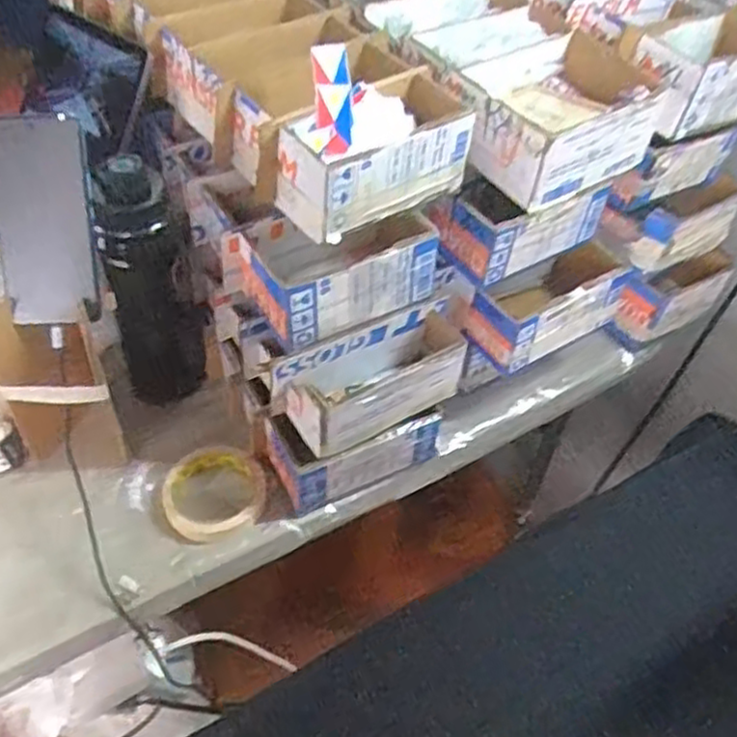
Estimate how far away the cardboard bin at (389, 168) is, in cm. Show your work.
Edges: (274, 204), (474, 113)
Actual size ≈ 18.6 cm
Apparent size = √((474 - 274)² + (204 - 113)²) = 220 px
Focal length ≈ 750 px
Depth = focal length × actual size / apparent size = 750 × 18.6 / 220 = 63.4 cm
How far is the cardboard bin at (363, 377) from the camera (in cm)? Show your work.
Edges: (293, 428), (467, 342)
Actual size ≈ 17.5 cm
Apparent size = √((467 - 293)² + (428 - 342)²) = 194 px
Depth = focal length × actual size / apparent size = 750 × 17.5 / 194 = 67.7 cm
